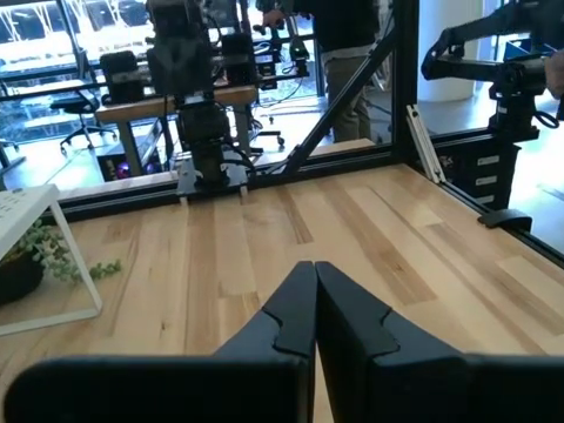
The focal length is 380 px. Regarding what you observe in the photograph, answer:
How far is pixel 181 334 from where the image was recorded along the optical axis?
385 mm

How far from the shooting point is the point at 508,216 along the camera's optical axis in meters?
0.491

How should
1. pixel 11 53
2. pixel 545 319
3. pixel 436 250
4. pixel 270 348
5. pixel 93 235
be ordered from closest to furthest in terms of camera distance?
pixel 270 348
pixel 545 319
pixel 436 250
pixel 93 235
pixel 11 53

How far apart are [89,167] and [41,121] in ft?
2.918

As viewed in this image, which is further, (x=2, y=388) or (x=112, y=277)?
(x=112, y=277)

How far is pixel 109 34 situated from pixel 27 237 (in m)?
3.831

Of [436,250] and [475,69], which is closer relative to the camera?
[436,250]

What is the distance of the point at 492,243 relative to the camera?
460mm

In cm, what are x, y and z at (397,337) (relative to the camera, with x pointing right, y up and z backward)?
(1.9, -2.1, -6.3)

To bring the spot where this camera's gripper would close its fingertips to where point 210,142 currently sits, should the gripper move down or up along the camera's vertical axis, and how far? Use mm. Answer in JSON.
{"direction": "up", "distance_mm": 139}

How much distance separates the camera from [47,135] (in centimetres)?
377.7

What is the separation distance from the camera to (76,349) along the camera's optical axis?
0.385 meters

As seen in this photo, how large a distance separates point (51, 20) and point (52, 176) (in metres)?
1.518

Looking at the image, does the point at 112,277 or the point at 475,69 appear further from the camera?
the point at 475,69

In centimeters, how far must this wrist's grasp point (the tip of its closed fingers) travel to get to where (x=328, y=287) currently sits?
2.3

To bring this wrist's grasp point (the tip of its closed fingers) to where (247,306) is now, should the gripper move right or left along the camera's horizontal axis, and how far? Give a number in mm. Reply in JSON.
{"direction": "left", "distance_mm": 47}

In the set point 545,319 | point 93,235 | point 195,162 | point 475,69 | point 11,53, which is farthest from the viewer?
point 11,53

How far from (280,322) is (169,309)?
1.275ft

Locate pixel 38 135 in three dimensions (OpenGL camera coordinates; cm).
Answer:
(-242.6, 75.3, -376.0)

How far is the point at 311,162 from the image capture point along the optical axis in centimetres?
74.0

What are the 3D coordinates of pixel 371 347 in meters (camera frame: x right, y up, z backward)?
(0.014, -0.022, -0.061)

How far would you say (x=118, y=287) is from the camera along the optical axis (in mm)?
477

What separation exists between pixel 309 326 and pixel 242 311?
0.352 m

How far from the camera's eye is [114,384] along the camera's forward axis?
0.035 meters

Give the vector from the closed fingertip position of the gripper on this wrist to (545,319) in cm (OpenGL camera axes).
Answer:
(23.1, -7.8, -23.4)

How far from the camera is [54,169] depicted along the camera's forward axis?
339.1cm

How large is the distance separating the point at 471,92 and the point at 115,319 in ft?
13.665
